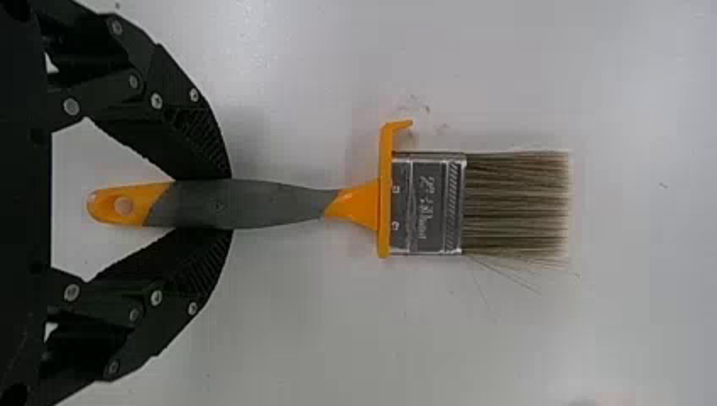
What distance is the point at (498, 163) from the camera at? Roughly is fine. Roughly 7 in from the viewpoint.
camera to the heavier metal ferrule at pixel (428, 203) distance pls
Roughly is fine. Roughly 7 in from the viewpoint.
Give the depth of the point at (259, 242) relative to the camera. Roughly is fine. Roughly 7 in from the viewpoint.
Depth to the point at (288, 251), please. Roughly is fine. 7 in, roughly.
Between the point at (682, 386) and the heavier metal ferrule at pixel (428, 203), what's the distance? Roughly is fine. They're about 7 in apart.
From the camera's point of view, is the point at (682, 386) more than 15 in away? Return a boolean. False
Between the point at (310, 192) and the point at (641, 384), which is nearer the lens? The point at (310, 192) is closer to the camera.
